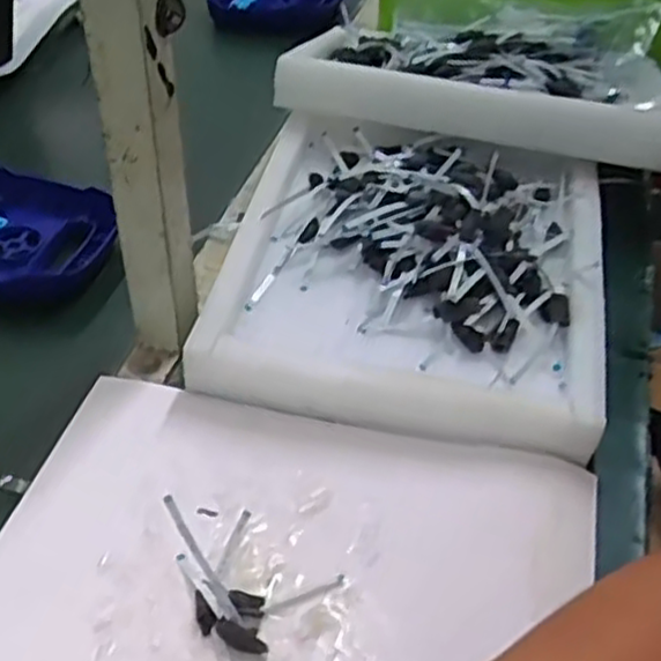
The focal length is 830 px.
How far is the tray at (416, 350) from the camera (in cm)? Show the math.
Edges: (183, 345), (606, 420)
Actual size ≈ 35.0 cm
Apparent size = sqrt((606 - 183)^2 + (420 - 345)^2) = 430 px
Distance = focal length * actual size / apparent size = 830 * 35.0 / 430 = 67.6 cm
